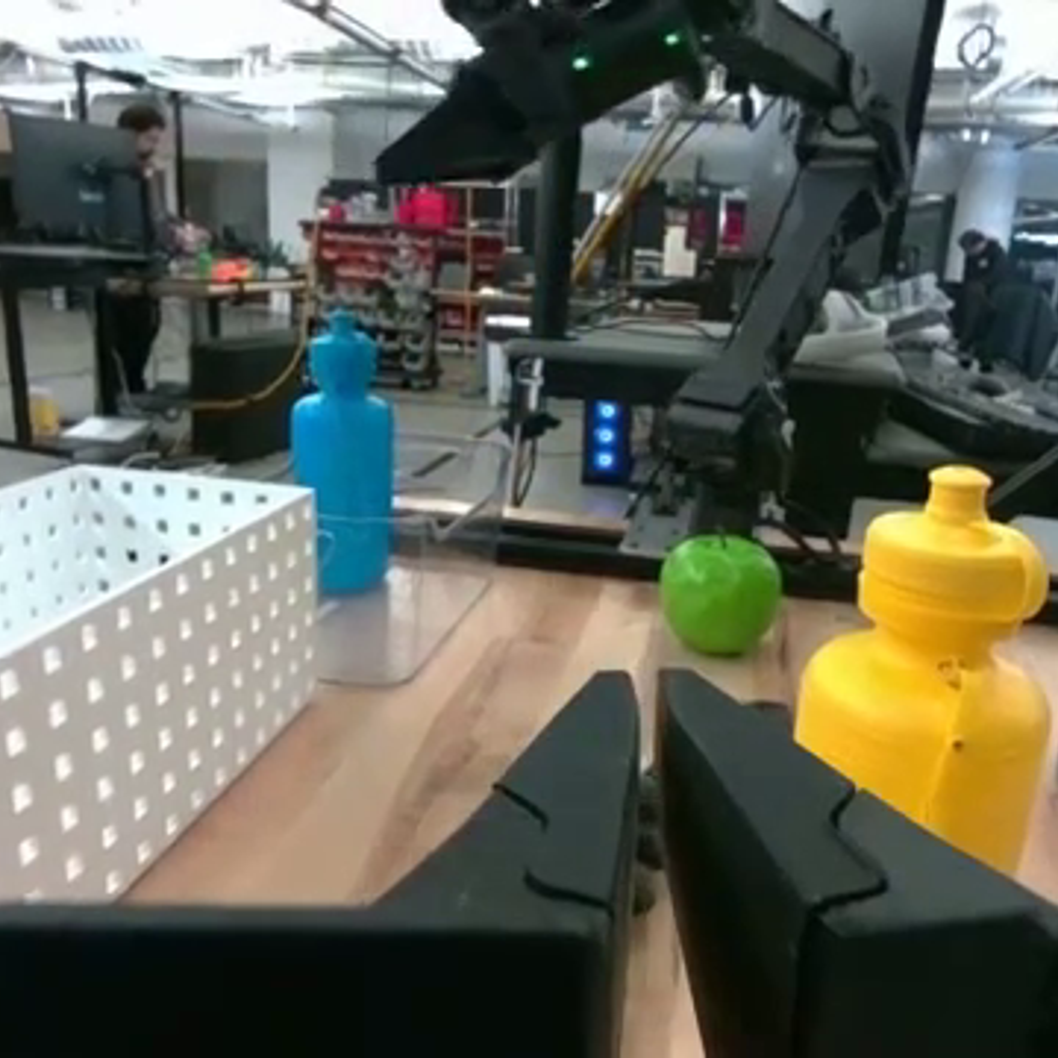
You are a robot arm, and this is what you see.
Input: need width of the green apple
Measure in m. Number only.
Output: 0.076
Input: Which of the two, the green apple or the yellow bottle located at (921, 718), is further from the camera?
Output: green apple
